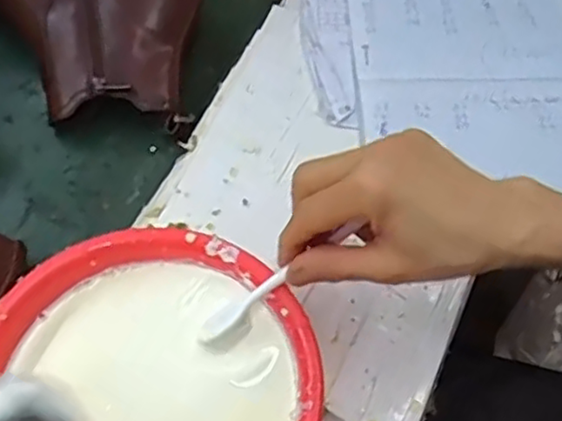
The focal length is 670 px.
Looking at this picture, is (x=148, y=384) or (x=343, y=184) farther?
(x=148, y=384)

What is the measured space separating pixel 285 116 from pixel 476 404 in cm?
27.1

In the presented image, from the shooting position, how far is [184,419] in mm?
387

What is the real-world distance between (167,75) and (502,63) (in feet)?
0.920

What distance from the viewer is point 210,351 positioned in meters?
0.402

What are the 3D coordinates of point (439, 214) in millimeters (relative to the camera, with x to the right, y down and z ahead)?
(82, 2, 343)

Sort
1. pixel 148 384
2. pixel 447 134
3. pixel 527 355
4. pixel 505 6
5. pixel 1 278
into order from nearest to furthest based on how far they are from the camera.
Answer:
pixel 148 384
pixel 1 278
pixel 447 134
pixel 505 6
pixel 527 355

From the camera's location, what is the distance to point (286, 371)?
0.395 meters

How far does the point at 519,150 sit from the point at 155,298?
12.28 inches

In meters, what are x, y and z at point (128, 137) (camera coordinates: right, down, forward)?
(-0.128, -0.061, 0.590)

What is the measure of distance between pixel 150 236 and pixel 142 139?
0.186m

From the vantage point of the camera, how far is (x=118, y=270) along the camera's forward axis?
429 millimetres

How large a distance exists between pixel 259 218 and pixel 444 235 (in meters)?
0.196

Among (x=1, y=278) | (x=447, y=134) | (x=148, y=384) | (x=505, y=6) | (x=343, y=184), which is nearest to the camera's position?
(x=343, y=184)

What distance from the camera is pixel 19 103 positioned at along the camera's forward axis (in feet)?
1.988

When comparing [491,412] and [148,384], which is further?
[491,412]

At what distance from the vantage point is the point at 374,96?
1.816 feet

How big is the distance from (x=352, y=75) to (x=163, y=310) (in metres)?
0.264

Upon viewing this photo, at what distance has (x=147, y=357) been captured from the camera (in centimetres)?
40.5

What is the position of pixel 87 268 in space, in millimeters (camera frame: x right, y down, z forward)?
(-115, 35, 415)

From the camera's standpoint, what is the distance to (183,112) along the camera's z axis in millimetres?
566

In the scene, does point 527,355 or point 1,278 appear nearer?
point 1,278

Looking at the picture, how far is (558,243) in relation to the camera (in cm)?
34.4
